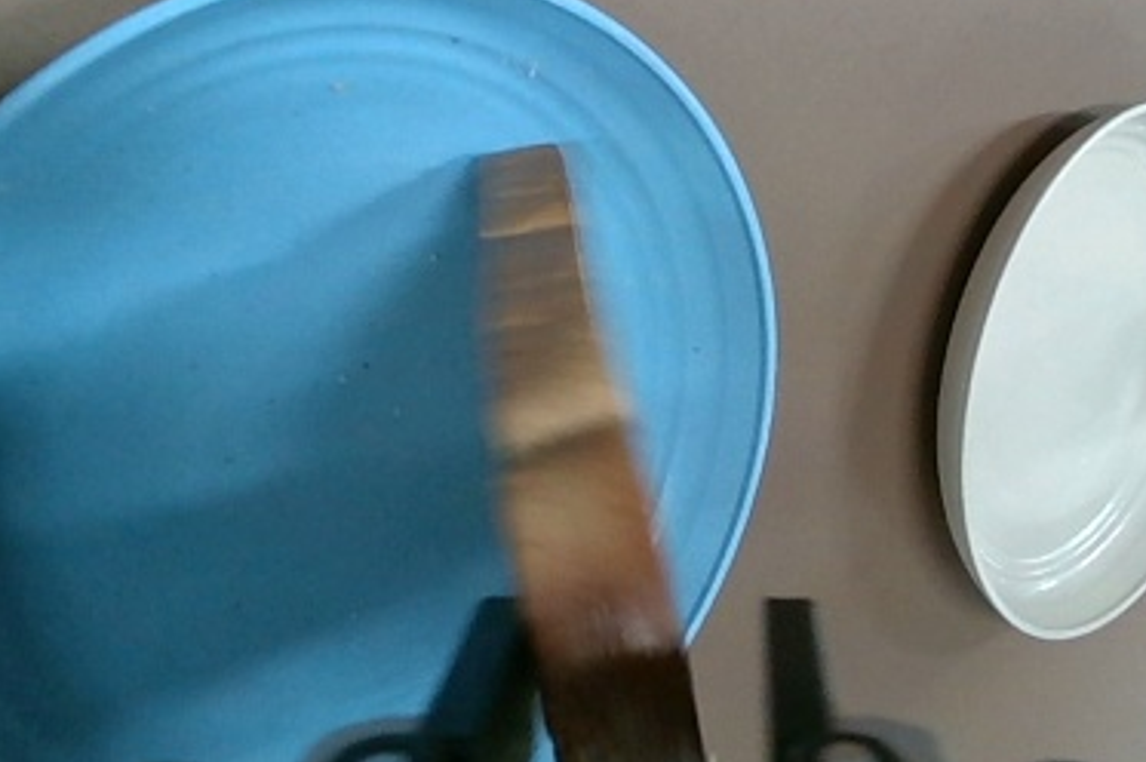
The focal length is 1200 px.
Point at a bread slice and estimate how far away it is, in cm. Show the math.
Position in the image: (576, 480)
Edges: (513, 568), (657, 537)
Size in the image = sqrt((657 - 513)**2 + (568 - 537)**2) = 147 px
Physical size ~ 1.9 cm
Depth = focal length * physical size / size in the image = 1200 * 1.9 / 147 = 15.5 cm
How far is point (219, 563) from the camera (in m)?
0.233
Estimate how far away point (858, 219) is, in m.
0.358
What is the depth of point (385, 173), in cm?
24.5
